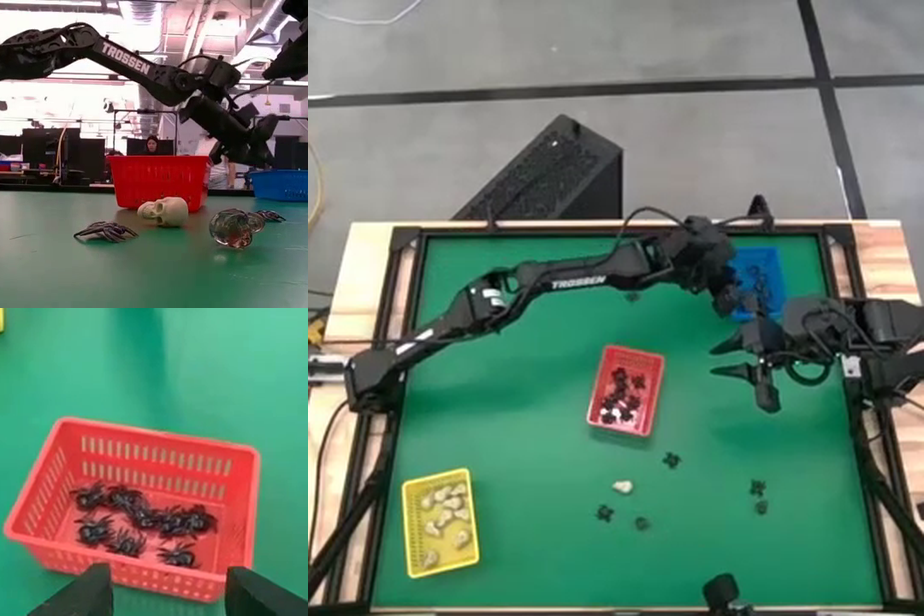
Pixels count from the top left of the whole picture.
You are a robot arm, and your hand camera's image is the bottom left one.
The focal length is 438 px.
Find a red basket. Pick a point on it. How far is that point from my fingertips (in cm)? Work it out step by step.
Where the fingertips would meet: pixel (171, 582), depth: about 10.9 cm
Red basket: pixel (47, 486), depth: about 31.8 cm
Ahead = object depth - fingertip depth = 31.8 - 10.9 = 20.9 cm
Right of the fingertips: about -7.0 cm
Down from the fingertips: about -3.5 cm
Straight-line distance = sqrt(ahead^2 + right^2 + down^2) = sqrt(20.9^2 + (-7.0)^2 + (-3.5)^2) = 22.3 cm
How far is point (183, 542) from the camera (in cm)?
33.5
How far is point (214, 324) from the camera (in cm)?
52.8
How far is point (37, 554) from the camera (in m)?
0.295
